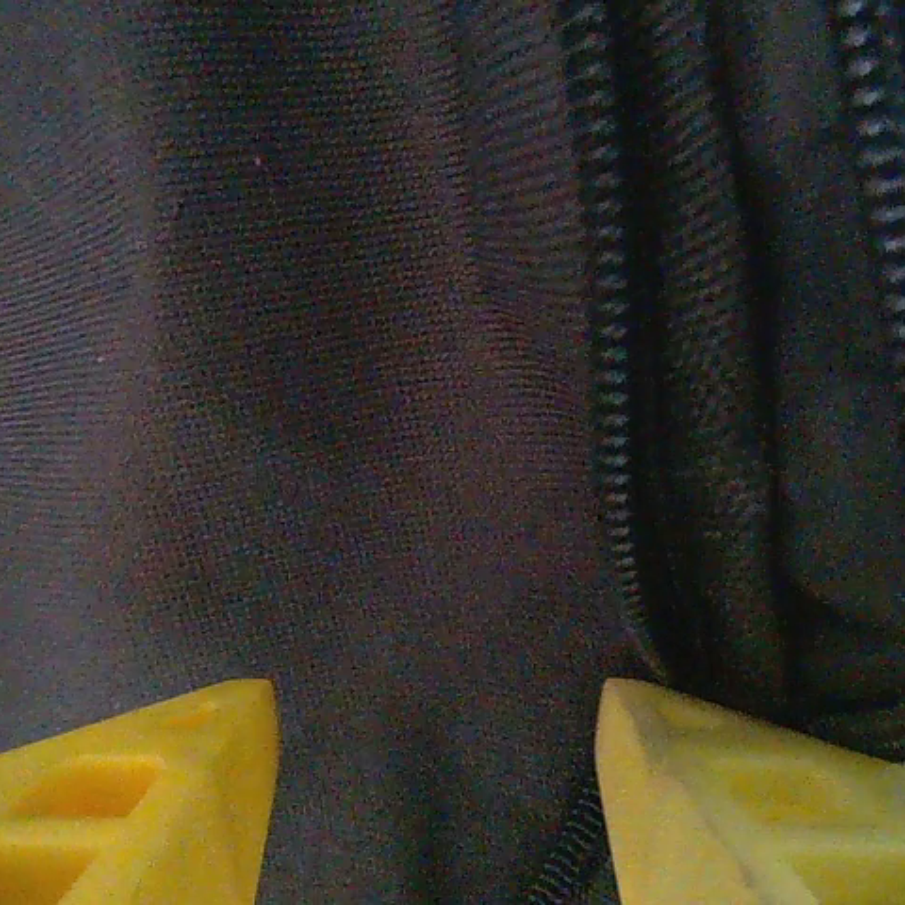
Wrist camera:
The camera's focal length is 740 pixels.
[INFO] hand move to the bag at [427, 366]: 2 mm to the left / 37 mm up / 27 mm forward
